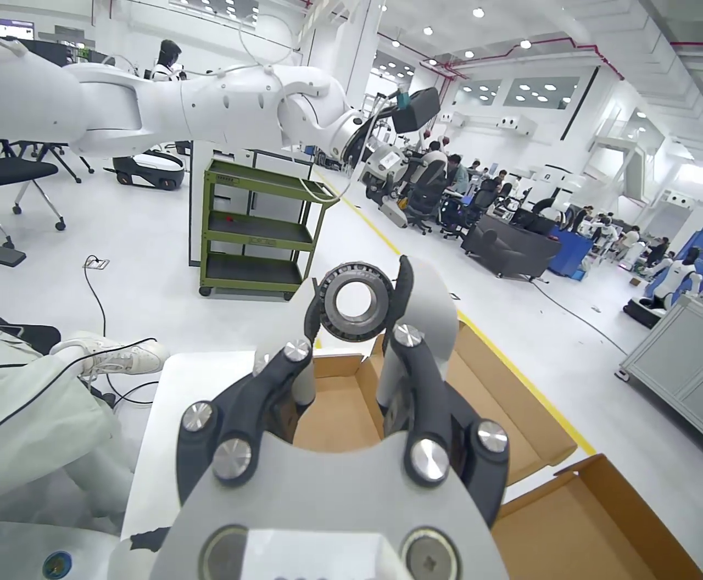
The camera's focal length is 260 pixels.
Give me the range from the camera to point <74, 255>. I need it in meters. -> 1.57 m.
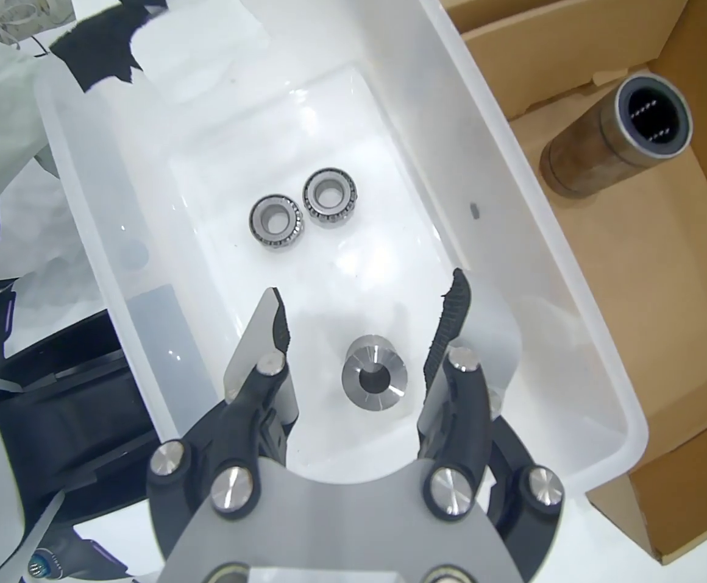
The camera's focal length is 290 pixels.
Give me the range from the camera to the shiny metal sleeve at <374, 376>. I need it in meters. -> 0.16 m.
